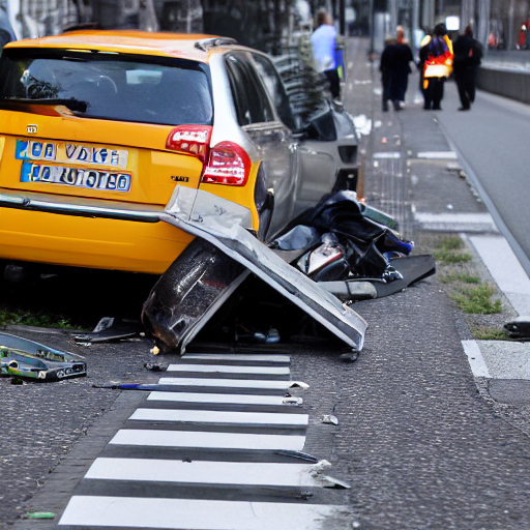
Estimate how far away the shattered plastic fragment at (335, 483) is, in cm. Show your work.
Opposite edges: (322, 476), (350, 488)
Real size ≈ 11.5 cm
Size in the image = √((350 − 322)² + (488 − 476)²) = 30 px
Focal length ≈ 2160 px
Depth = focal length × real size ÷ size in the image = 2160 × 11.5 ÷ 30 = 828.0 cm
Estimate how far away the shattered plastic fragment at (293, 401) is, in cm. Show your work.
Opposite edges: (282, 399), (303, 401)
Real size ≈ 10.5 cm
Size in the image = √((303 − 282)² + (401 − 399)²) = 21 px
Depth = focal length × real size ÷ size in the image = 2160 × 10.5 ÷ 21 = 1080.0 cm
